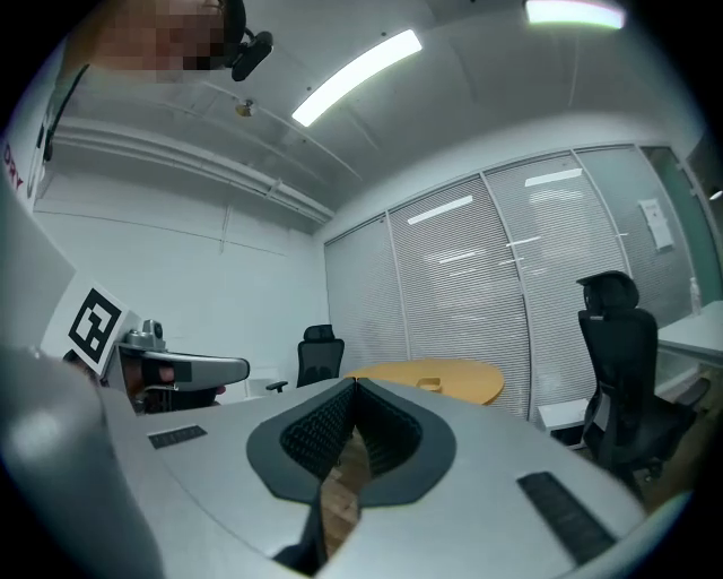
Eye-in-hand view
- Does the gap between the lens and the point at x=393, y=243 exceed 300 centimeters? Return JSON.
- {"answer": false}
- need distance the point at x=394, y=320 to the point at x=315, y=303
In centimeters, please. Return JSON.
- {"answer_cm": 107.8}
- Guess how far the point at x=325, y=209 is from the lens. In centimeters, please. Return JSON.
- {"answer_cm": 200.4}
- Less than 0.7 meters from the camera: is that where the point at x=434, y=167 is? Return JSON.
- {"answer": false}
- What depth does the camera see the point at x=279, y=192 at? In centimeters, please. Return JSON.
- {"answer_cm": 162.4}
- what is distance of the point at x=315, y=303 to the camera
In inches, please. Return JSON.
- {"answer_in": 86.0}
